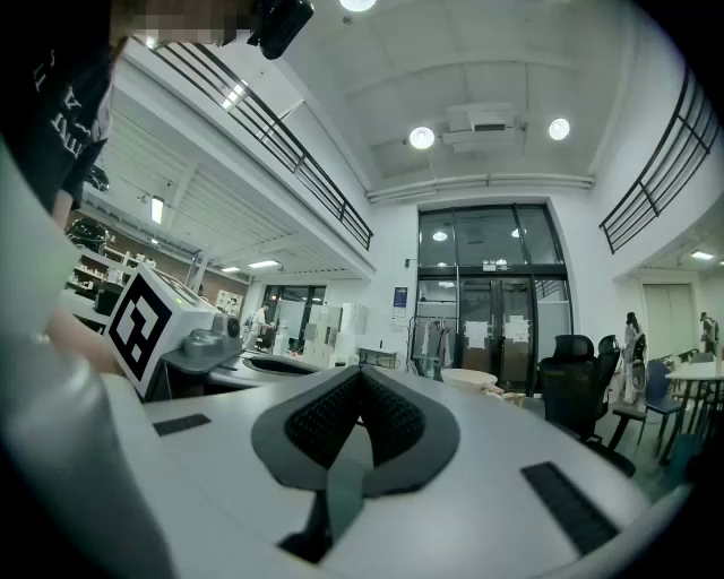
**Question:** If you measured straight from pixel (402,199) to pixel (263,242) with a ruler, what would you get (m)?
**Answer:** about 3.57 m

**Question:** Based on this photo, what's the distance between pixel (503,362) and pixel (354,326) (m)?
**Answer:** about 2.98 m

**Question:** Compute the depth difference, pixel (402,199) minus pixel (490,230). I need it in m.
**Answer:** about 0.91 m

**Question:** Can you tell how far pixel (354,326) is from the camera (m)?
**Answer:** about 3.42 m

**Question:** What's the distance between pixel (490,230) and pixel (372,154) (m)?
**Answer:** about 3.46 m

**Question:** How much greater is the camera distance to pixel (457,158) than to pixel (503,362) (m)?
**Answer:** about 0.93 m

